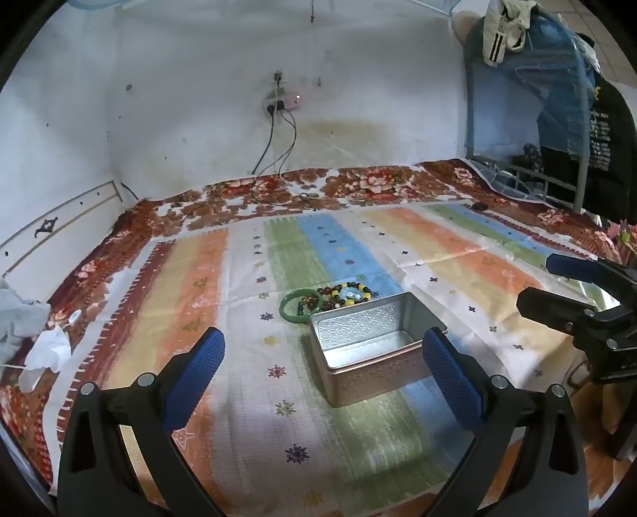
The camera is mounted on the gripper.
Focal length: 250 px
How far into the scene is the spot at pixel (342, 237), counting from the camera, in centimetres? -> 66 centimetres
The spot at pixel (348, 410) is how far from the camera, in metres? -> 0.24 metres
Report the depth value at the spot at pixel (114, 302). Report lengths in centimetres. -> 41 centimetres
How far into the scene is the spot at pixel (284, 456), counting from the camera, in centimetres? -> 18 centimetres
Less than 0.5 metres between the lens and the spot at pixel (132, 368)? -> yes
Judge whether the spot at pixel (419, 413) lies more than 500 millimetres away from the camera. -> no
